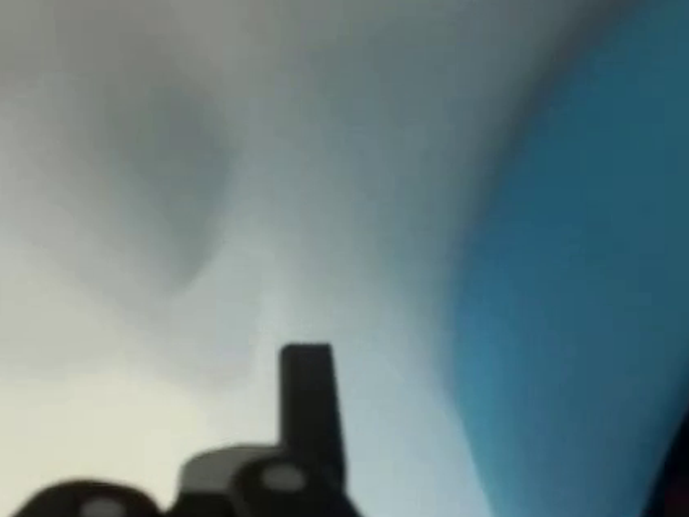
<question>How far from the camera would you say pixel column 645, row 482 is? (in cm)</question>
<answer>13.9 cm.</answer>
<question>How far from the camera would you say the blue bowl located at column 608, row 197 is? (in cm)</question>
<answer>16.0 cm.</answer>
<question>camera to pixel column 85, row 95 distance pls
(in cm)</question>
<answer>14.7 cm.</answer>
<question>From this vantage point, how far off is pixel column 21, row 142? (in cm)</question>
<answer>14.5 cm.</answer>
